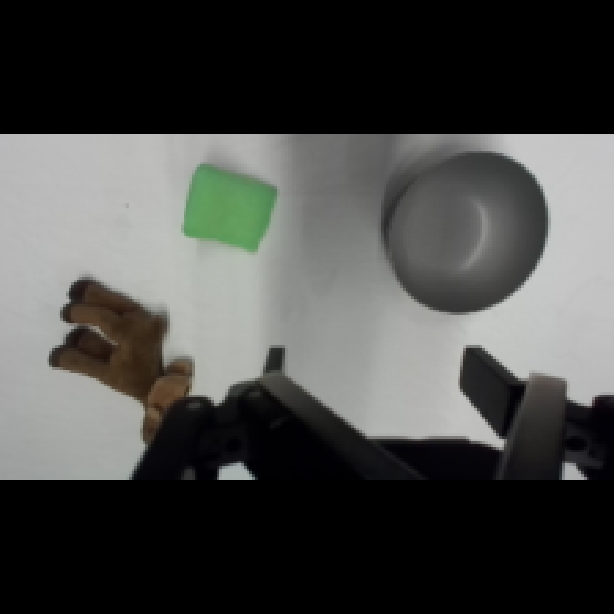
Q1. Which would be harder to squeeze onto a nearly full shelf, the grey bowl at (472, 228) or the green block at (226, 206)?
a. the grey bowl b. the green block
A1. a. the grey bowl

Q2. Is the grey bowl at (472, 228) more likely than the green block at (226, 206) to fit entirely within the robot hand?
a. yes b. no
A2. b. no

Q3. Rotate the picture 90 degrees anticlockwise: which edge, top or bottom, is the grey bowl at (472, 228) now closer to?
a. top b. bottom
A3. a. top

